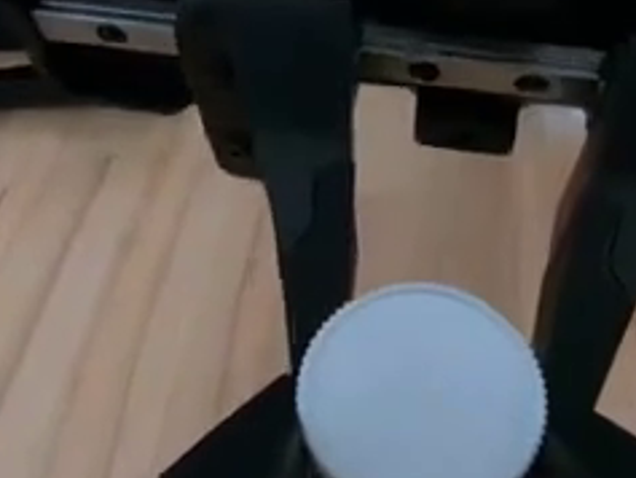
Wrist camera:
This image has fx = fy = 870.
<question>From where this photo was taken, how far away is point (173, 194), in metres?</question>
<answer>Roughly 0.427 metres</answer>
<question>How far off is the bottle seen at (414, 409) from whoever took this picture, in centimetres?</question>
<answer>Roughly 8.7 centimetres</answer>
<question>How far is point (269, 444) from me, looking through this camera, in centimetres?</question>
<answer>Roughly 8.4 centimetres</answer>
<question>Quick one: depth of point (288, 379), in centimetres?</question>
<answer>Roughly 10.4 centimetres</answer>
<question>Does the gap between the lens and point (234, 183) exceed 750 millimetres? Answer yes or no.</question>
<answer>No</answer>
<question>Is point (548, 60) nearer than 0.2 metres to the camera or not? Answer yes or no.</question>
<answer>Yes</answer>
